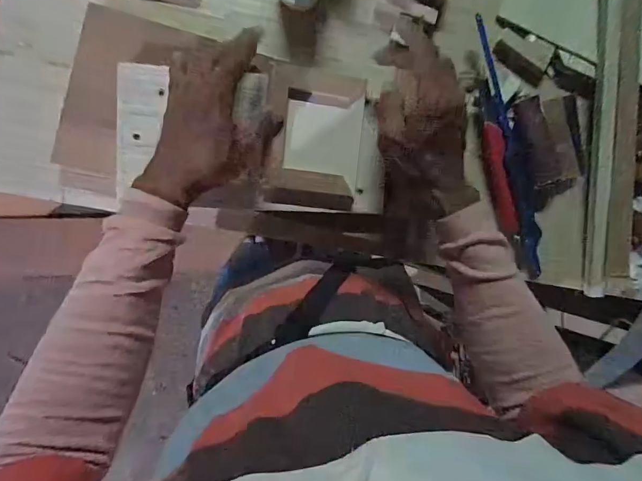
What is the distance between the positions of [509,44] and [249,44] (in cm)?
29.4

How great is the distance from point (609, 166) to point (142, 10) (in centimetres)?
53.9

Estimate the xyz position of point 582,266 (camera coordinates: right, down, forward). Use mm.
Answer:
(322, 31, 453)

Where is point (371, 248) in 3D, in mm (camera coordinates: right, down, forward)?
(56, 8, 424)

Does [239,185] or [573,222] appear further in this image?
[573,222]

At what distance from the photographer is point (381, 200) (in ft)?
1.31

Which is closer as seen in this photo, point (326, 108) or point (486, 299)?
point (486, 299)

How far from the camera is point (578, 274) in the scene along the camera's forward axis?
455 mm

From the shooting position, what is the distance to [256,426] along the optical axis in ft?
0.81

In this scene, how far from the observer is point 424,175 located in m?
0.32

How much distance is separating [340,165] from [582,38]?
0.34 metres

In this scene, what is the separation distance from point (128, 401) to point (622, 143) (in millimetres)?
556

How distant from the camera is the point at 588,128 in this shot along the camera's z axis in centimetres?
43.5

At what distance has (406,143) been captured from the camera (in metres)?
0.32

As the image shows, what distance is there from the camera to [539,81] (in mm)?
443

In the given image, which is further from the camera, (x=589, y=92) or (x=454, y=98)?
(x=589, y=92)

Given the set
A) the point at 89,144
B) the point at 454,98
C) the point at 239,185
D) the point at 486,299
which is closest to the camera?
the point at 454,98

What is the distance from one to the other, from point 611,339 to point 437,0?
0.50 meters

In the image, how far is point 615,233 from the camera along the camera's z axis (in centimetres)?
42.5

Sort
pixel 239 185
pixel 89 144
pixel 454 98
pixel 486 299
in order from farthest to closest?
pixel 89 144, pixel 239 185, pixel 486 299, pixel 454 98

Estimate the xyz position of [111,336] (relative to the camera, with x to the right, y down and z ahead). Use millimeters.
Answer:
(-151, 69, 295)

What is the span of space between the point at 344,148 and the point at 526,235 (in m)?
0.24

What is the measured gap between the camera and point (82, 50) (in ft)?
1.29
